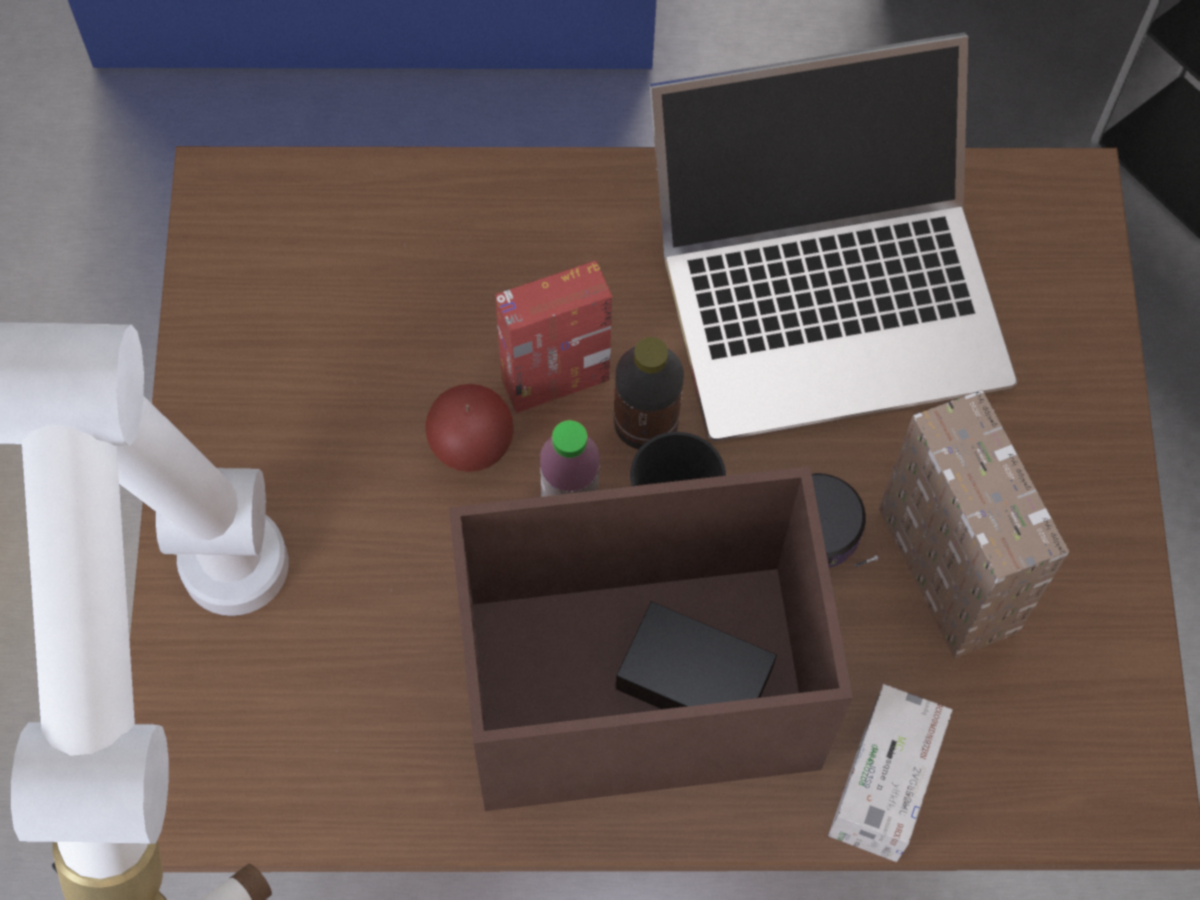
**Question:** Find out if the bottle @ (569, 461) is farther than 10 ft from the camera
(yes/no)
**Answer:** No.

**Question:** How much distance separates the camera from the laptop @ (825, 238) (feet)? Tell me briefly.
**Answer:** About 6.6 ft.

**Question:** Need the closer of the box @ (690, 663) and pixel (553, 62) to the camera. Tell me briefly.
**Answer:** Going with the box @ (690, 663).

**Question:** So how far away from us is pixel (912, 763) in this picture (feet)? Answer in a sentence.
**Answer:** The depth is 5.7 ft.

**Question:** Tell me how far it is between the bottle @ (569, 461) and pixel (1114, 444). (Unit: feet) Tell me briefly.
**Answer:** approx 1.8 ft

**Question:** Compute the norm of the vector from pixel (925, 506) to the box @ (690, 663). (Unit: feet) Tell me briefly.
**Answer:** 0.8 ft

